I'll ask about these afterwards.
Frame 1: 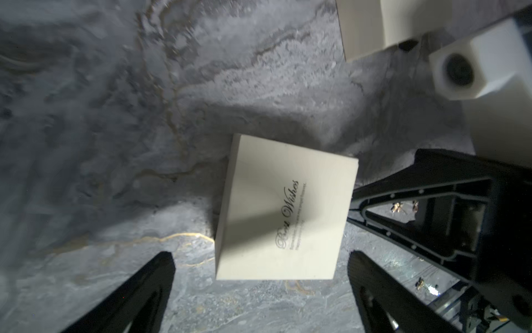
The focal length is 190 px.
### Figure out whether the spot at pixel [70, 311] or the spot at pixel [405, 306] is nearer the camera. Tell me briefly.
The closer one is the spot at pixel [405, 306].

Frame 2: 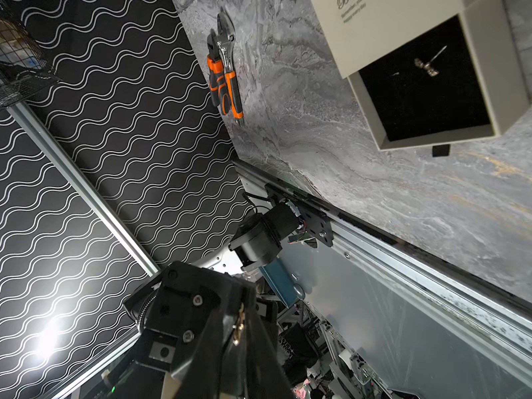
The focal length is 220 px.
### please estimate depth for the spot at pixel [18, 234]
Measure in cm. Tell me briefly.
Looks like 46.3cm.

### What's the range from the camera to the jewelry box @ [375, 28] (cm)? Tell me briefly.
Roughly 15.0cm.

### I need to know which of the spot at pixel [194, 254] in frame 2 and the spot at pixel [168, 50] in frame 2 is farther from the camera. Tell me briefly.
The farther one is the spot at pixel [194, 254] in frame 2.

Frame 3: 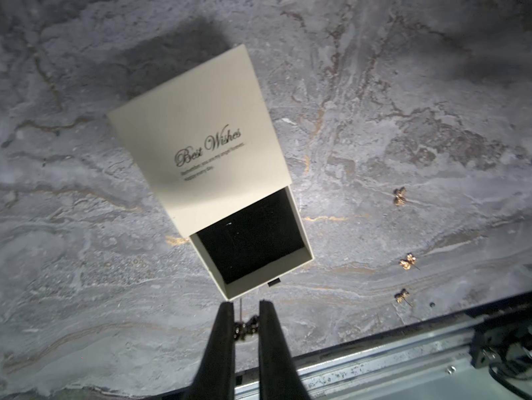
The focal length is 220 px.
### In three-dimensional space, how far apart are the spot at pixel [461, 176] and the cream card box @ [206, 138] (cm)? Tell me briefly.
My estimate is 23.5cm.

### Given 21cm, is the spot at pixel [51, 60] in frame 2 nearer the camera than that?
no

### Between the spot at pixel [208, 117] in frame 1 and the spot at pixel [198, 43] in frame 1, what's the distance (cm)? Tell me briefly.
Roughly 4.3cm in a straight line.

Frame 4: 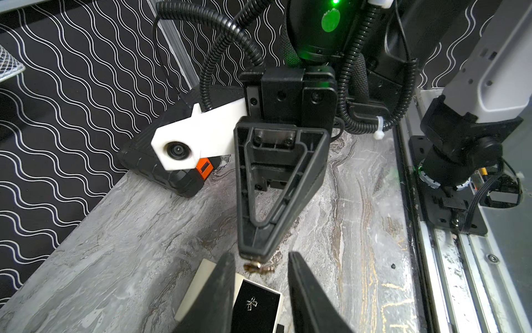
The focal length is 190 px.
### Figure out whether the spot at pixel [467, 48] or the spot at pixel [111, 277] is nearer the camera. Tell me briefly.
The nearer one is the spot at pixel [111, 277].

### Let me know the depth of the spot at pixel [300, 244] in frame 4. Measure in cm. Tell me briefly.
It's roughly 32.7cm from the lens.

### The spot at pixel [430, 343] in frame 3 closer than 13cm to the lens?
no

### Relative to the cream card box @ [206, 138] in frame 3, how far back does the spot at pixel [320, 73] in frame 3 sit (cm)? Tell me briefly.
Something like 3.7cm.

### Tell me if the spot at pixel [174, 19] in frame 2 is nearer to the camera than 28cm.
no

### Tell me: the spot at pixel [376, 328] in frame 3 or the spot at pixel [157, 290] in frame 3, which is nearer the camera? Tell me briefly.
The closer one is the spot at pixel [157, 290] in frame 3.

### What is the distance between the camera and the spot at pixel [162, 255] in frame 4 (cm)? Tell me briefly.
Estimated at 36.8cm.

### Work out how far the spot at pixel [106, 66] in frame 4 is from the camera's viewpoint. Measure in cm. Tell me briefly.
52.2cm.

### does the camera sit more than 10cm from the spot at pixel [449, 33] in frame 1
yes

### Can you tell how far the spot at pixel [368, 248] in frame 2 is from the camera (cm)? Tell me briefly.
Close to 35.6cm.

